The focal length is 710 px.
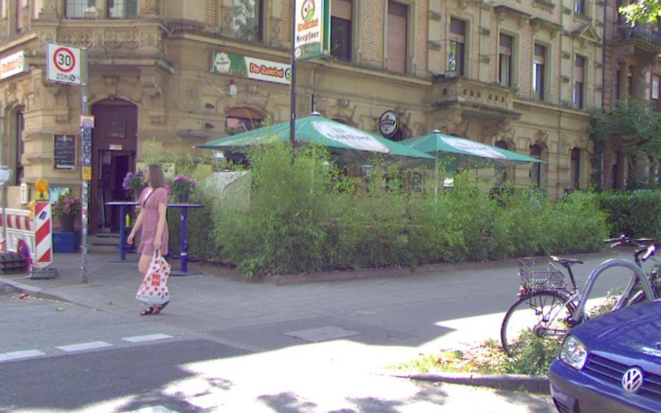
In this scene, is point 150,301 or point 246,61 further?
point 246,61

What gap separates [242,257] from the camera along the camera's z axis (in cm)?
1208

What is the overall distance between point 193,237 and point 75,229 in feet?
14.9

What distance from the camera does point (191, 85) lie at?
16.9m

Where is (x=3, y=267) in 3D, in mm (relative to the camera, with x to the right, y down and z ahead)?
(-5826, 1041, 12377)

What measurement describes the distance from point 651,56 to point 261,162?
27.1 m

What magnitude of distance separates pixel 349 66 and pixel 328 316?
510 inches

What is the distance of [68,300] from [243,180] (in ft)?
15.1

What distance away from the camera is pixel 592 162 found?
31103 millimetres

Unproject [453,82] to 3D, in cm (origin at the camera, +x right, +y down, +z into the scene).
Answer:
(383, -375, 2275)

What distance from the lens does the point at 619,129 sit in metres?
29.8

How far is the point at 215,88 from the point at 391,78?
6579 mm

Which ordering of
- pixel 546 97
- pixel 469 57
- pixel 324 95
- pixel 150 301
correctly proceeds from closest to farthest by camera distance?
1. pixel 150 301
2. pixel 324 95
3. pixel 469 57
4. pixel 546 97

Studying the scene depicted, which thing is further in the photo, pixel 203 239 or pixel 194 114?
pixel 194 114

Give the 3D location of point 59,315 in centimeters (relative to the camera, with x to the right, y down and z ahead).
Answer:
(-322, 125, 831)

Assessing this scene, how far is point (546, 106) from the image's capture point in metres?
28.2

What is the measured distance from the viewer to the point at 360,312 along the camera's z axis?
8956 millimetres

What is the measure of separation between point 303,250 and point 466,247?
4469 mm

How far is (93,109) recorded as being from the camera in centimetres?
1719

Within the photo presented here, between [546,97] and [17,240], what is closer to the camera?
[17,240]

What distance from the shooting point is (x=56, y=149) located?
1655 cm

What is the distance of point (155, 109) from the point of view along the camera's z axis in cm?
1647

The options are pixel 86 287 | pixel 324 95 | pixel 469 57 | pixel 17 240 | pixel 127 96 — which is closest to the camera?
pixel 86 287
